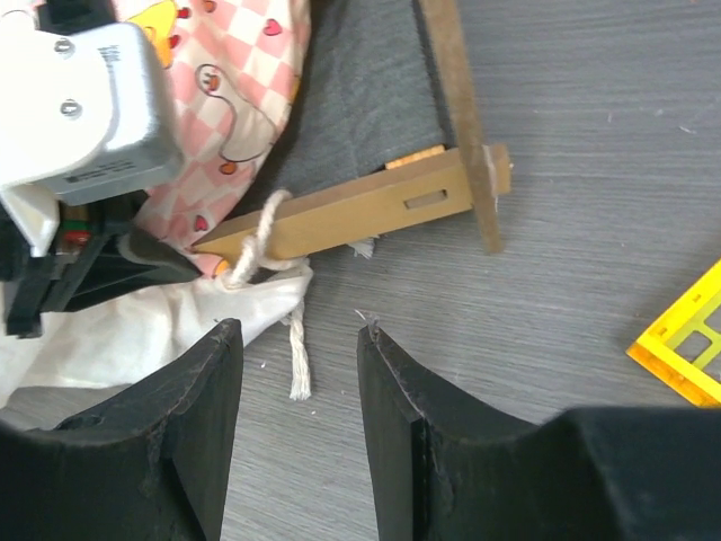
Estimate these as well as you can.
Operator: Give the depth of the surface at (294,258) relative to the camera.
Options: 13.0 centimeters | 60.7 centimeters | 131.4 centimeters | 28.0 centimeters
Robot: 28.0 centimeters
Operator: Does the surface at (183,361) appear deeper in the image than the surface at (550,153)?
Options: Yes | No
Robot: No
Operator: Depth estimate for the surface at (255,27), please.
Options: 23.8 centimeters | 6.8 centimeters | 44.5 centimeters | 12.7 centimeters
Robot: 23.8 centimeters
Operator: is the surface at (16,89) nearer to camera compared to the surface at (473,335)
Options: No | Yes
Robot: Yes
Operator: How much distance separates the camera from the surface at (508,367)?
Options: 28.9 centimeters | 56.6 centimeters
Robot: 28.9 centimeters
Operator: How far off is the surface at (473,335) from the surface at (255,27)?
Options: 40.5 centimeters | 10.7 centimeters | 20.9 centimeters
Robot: 20.9 centimeters
